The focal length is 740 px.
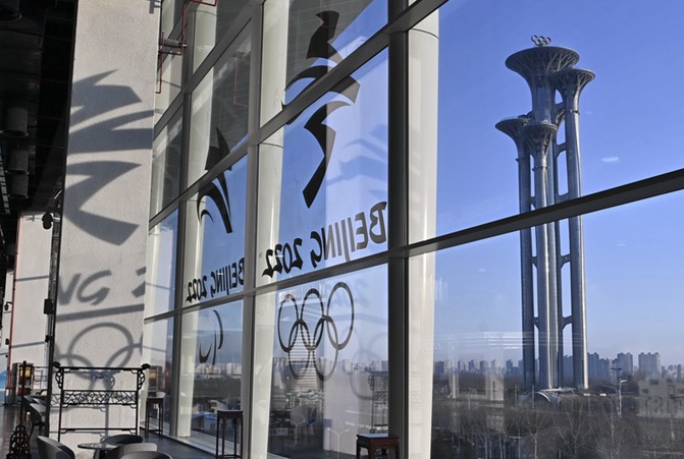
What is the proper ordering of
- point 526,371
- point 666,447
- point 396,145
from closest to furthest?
point 666,447 < point 526,371 < point 396,145

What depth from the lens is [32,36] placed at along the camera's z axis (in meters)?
11.5

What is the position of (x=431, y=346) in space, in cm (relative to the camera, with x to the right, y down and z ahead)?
(78, 103, 648)

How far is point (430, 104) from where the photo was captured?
267 inches

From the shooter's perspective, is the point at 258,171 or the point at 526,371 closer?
the point at 526,371

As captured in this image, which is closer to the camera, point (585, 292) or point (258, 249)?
point (585, 292)

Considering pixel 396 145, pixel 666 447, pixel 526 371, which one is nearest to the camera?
pixel 666 447

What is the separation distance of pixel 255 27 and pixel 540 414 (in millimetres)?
7400

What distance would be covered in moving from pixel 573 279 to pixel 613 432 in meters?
1.03

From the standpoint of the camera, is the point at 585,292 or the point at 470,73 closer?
the point at 585,292

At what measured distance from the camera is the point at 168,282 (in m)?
14.9

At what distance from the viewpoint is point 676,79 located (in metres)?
4.65

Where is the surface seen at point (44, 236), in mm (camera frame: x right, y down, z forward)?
(-10220, 232, 24646)

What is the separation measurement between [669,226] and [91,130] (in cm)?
814

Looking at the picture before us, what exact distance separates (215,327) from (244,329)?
72.4 inches

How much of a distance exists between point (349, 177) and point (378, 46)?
1451mm

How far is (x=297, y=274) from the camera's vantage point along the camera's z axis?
9.07 metres

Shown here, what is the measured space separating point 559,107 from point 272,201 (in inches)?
203

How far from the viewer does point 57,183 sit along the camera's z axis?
21.9 meters

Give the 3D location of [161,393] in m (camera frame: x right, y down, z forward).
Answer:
(-3.74, 3.40, 14.88)

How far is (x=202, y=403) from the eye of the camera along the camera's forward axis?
1246cm

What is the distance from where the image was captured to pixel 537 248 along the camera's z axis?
5.54m

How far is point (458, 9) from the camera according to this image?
6561 mm
